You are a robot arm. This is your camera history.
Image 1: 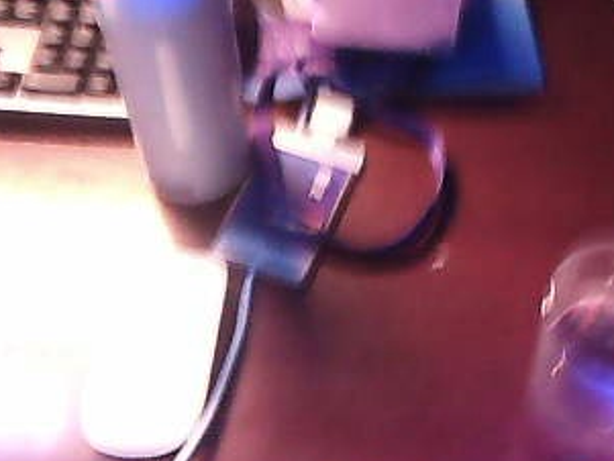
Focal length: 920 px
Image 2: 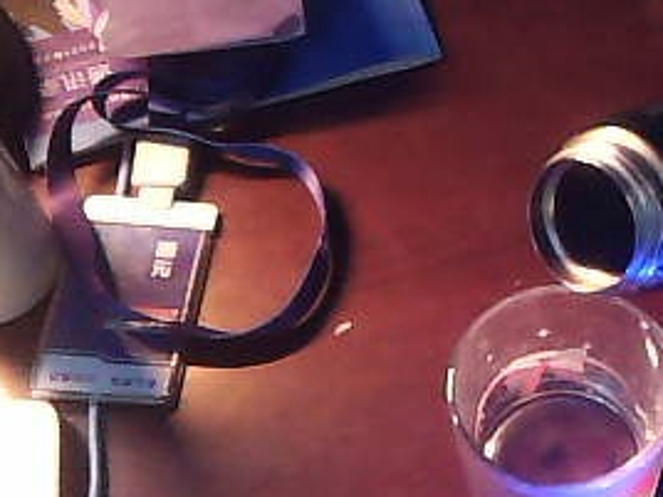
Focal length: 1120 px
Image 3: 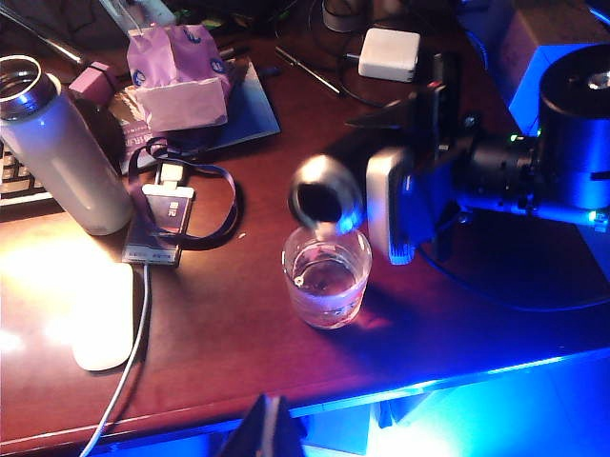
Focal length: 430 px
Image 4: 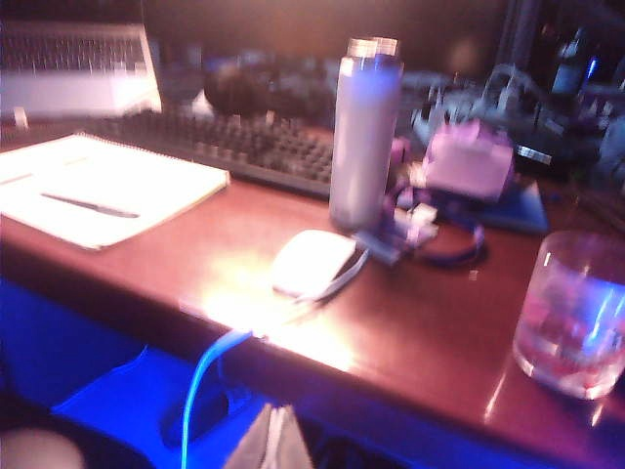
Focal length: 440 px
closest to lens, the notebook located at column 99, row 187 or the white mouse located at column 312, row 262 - the white mouse
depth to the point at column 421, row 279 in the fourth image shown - 434 millimeters
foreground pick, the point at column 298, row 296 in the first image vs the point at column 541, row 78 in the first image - the point at column 298, row 296 in the first image
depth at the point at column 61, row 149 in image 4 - 651 millimeters
